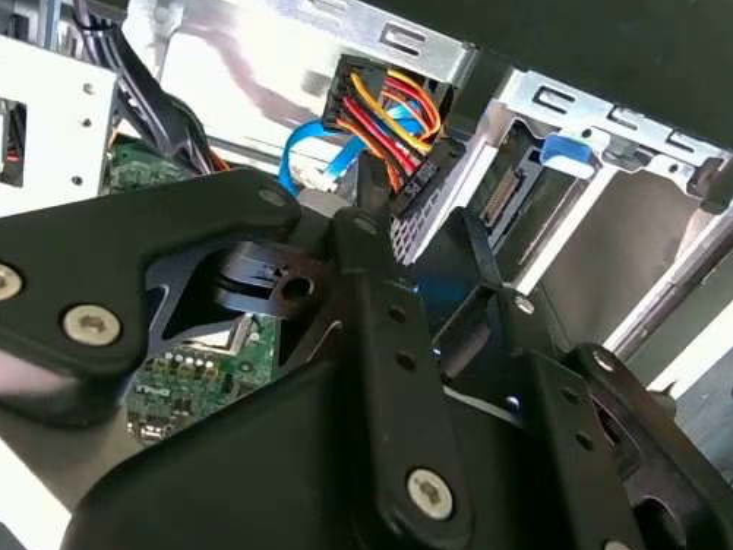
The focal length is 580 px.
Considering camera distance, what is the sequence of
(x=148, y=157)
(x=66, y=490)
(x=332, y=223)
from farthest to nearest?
(x=148, y=157), (x=332, y=223), (x=66, y=490)

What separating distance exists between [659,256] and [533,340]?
0.502 ft

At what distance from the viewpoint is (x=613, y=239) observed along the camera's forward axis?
0.27m

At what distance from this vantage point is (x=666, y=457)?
0.10m

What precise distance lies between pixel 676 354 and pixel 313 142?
0.20 m

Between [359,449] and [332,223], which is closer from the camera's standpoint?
[359,449]

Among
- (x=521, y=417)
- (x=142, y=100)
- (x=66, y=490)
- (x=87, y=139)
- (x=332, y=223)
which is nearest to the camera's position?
(x=66, y=490)

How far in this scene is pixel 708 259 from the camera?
201 millimetres

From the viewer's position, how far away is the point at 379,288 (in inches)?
3.90

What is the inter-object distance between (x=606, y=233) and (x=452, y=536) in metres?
0.24

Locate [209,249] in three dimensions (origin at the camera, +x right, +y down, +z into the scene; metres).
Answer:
(-0.026, -0.004, 0.097)

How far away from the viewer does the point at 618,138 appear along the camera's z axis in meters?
0.18

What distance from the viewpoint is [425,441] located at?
0.07 meters

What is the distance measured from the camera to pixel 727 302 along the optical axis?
20.9cm

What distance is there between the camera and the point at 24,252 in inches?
2.93

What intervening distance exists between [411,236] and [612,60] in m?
0.11

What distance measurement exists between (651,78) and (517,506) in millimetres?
125

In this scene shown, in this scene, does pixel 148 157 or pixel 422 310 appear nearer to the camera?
pixel 422 310

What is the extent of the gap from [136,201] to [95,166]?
0.09m

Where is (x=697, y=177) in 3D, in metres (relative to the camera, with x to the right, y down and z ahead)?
(0.110, -0.032, 0.189)

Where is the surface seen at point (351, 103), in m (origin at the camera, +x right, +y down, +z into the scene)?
(-0.004, -0.053, 0.176)

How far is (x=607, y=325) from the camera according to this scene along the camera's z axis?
0.26 m
